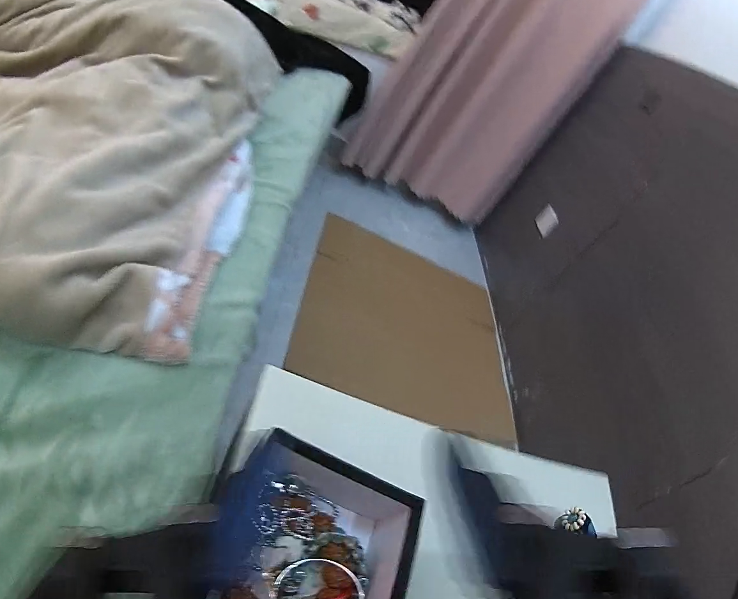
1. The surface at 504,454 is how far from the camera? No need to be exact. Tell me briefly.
36 cm or so.
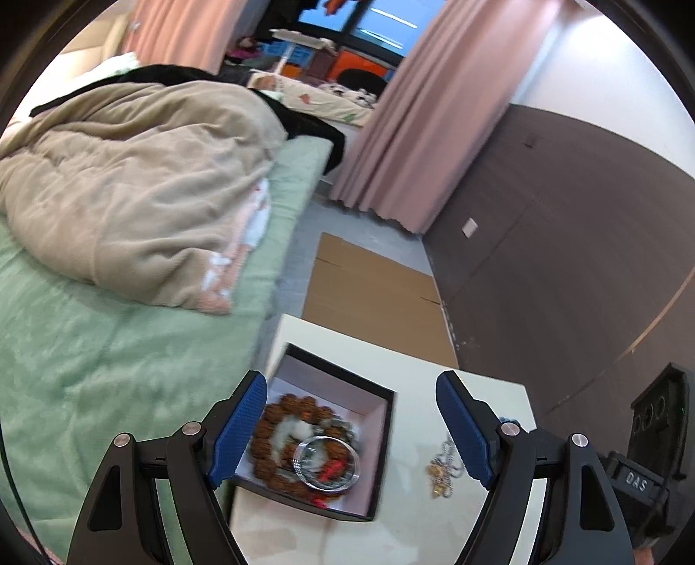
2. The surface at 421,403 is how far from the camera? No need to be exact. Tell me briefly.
31 cm or so.
